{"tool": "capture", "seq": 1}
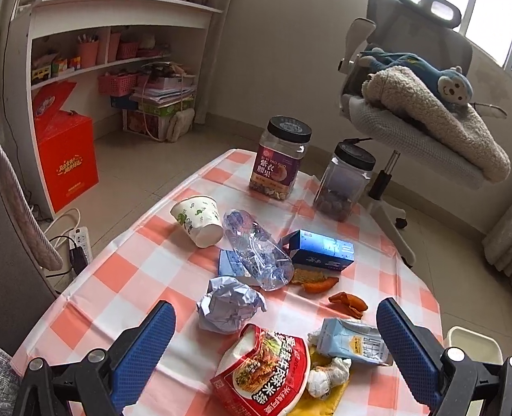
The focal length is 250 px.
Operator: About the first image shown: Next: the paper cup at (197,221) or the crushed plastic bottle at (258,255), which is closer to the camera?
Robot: The crushed plastic bottle.
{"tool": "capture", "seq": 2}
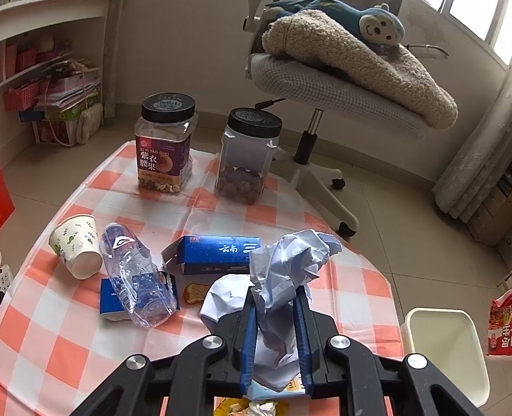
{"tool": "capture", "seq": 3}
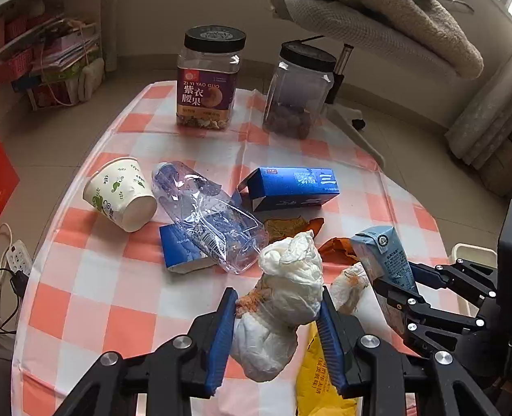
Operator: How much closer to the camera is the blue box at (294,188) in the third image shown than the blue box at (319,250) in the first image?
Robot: 10.0 cm.
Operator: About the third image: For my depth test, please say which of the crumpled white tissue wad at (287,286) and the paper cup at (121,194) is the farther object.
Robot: The paper cup.
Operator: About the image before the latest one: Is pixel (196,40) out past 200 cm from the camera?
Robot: No.
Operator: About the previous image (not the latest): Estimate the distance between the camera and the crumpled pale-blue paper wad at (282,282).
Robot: 10.9 cm.
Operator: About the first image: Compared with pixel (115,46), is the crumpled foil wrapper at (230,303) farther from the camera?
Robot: No.
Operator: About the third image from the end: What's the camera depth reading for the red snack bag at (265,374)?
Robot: 21.9 cm.
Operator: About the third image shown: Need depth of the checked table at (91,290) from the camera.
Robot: 22.9 cm.
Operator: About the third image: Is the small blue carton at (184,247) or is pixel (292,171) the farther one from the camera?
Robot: Pixel (292,171).
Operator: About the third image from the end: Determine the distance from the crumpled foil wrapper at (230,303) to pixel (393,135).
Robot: 51.7 cm.
